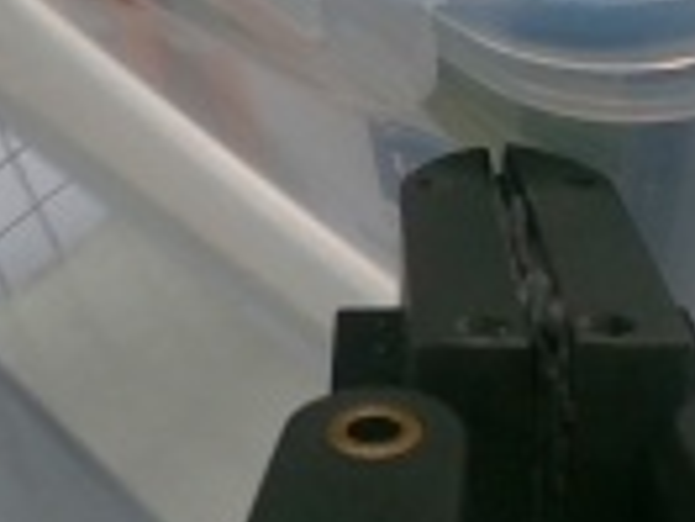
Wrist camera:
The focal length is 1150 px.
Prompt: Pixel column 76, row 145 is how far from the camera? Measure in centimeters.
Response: about 20.7 centimeters

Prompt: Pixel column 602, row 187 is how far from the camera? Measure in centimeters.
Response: about 10.9 centimeters

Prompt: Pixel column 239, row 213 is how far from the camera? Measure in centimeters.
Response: about 19.5 centimeters

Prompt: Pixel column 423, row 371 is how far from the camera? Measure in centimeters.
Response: about 8.2 centimeters

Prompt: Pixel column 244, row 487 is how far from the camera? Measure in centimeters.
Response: about 35.9 centimeters

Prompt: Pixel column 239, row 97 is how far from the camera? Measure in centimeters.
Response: about 19.0 centimeters

